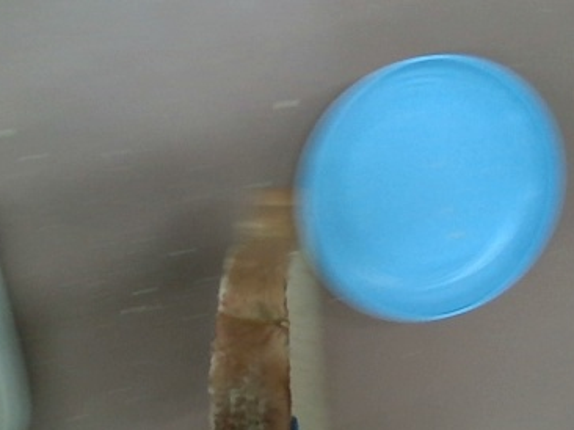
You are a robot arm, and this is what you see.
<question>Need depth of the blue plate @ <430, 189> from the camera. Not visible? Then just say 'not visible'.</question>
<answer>about 46.3 centimetres</answer>
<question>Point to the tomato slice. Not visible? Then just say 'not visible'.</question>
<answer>not visible</answer>
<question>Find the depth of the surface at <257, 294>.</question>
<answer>about 14.5 centimetres</answer>
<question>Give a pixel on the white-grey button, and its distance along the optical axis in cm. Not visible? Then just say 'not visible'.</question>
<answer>not visible</answer>
